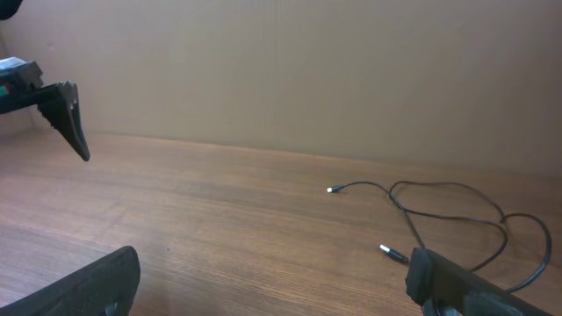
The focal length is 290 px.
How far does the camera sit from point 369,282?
32.0cm

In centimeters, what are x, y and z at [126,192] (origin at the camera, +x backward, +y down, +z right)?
(-51.6, 6.4, -27.7)

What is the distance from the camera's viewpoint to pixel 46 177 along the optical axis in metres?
0.577

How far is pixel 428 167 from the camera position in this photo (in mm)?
576

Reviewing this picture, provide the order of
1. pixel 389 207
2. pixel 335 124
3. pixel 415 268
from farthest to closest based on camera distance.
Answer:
pixel 335 124 > pixel 389 207 > pixel 415 268

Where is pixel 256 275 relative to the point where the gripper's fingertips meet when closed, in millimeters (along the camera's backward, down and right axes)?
(-240, 104, -25)

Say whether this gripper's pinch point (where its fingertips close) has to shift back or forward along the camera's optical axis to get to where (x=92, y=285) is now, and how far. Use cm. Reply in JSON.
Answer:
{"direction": "back", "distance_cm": 2.4}

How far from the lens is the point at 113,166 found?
2.037ft

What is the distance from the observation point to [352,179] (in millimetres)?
539

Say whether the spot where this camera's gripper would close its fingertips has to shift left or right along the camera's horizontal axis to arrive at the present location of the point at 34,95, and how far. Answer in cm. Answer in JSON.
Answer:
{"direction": "left", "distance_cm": 20.5}

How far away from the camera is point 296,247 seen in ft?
1.230

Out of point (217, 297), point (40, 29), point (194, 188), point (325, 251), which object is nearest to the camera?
point (217, 297)

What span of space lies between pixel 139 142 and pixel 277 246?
1.780 feet

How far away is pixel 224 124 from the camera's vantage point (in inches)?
27.68

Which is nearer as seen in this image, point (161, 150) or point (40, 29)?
point (161, 150)

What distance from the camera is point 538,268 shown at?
0.332 meters

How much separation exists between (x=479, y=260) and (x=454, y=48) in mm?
358

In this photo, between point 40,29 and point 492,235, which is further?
point 40,29

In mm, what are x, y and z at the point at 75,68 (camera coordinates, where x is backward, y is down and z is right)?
(-778, -244, -560)

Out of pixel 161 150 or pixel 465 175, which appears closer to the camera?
pixel 465 175

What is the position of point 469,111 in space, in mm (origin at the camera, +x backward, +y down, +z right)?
(-529, -85, 358)

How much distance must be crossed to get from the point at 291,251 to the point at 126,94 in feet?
2.123

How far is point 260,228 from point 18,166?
60.9 centimetres

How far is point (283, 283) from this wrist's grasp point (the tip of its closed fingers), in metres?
0.251

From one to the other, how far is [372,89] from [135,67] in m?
0.575

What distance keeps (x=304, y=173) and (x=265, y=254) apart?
23.2 cm

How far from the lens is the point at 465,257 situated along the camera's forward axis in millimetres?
349
